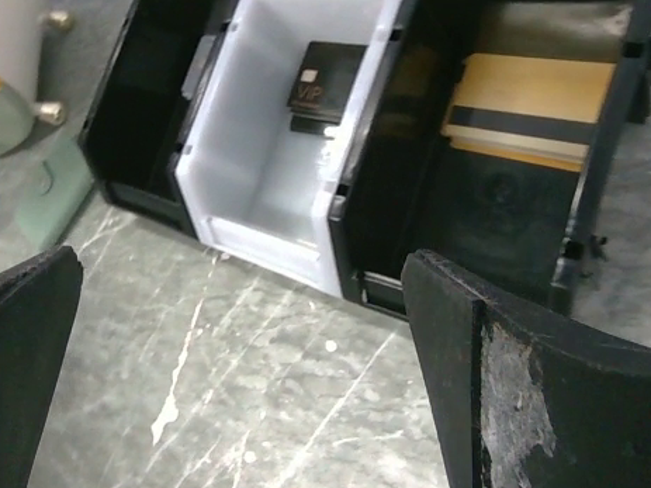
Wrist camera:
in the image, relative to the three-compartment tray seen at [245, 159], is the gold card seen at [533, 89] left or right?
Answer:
right
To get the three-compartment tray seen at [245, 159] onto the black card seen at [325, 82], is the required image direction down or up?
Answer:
up
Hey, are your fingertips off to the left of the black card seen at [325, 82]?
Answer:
yes
